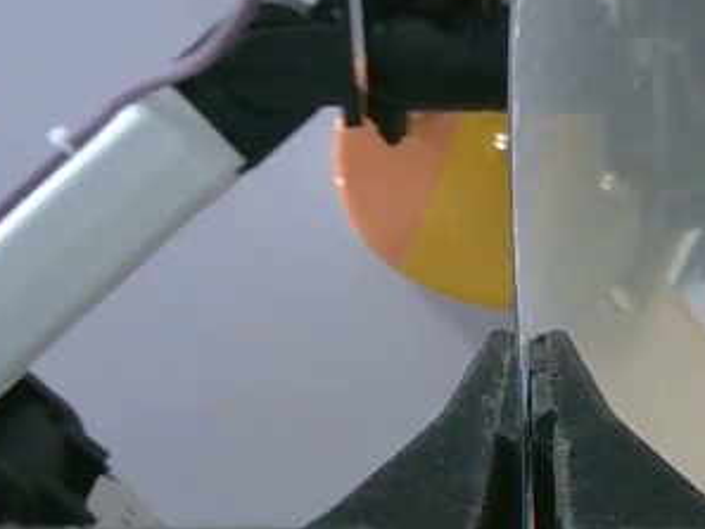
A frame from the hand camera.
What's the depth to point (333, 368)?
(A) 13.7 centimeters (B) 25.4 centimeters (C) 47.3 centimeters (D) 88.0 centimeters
D
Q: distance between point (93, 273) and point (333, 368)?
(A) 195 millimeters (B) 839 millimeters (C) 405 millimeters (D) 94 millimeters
C
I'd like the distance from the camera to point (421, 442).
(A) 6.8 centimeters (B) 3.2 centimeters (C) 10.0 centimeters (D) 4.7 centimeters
C
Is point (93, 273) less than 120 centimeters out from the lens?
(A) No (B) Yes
B
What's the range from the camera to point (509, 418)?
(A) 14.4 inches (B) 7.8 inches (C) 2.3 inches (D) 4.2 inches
D
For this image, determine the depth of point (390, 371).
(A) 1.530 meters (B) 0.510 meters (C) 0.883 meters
C
